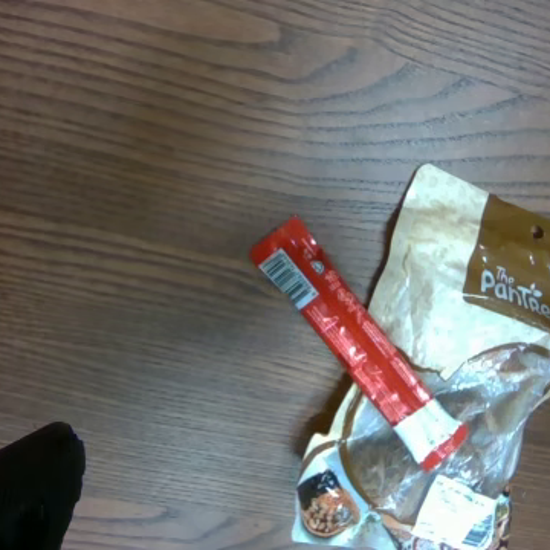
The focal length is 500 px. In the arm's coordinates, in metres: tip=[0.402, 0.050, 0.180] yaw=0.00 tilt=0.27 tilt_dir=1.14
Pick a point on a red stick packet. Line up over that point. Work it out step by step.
Red stick packet: pixel (287, 257)
Going straight down, the gripper lands at: (300, 269)
Offset right in the picture ≈ -0.006 m
Offset up in the picture ≈ 0.007 m
Picture right, in the arm's axes = (cos(yaw), sin(yaw)) = (cos(0.00), sin(0.00)) = (1.000, 0.000)
Picture up, in the arm's axes = (-sin(yaw), cos(yaw)) = (0.000, 1.000)
Move = offset right × picture right + offset up × picture up = -0.006 × (1.000, 0.000) + 0.007 × (0.000, 1.000) = (-0.006, 0.007) m
Target = tip + move = (0.402, 0.050) + (-0.006, 0.007) = (0.396, 0.057) m
Length of the move = √((-0.006)² + 0.007²) = 0.009 m
Already lined up (within 0.02 m)? 0.009 < 0.02, so yes
